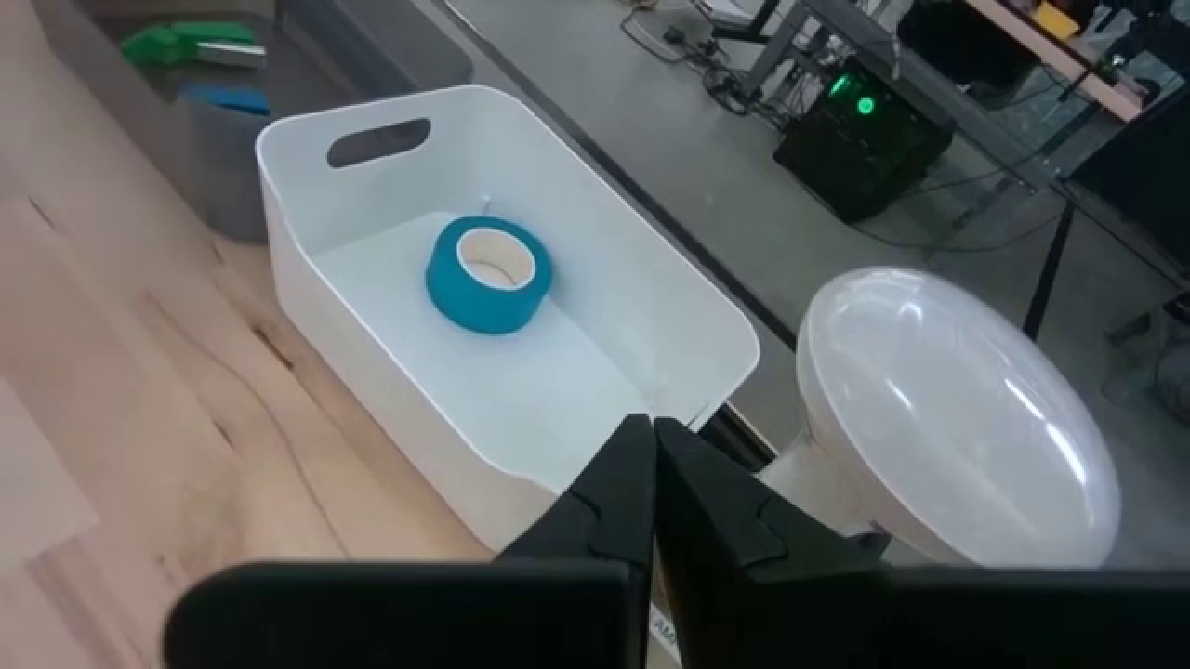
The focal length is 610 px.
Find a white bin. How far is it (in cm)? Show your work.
Location: (497, 407)
Edge pixels: (351, 391), (598, 178)
Size in pixels = sqrt((598 - 351)^2 + (391 - 178)^2) = 326 px
True size: about 15.1 cm
Depth = focal length * true size / size in pixels = 610 * 15.1 / 326 = 28.3 cm
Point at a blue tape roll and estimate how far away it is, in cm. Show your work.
Location: (489, 296)
Edge pixels: (433, 247), (539, 300)
Size in pixels = sqrt((539 - 433)^2 + (300 - 247)^2) = 119 px
True size: about 6.0 cm
Depth = focal length * true size / size in pixels = 610 * 6.0 / 119 = 30.8 cm
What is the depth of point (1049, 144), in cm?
241.5
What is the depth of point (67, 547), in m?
0.196
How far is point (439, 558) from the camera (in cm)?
24.2
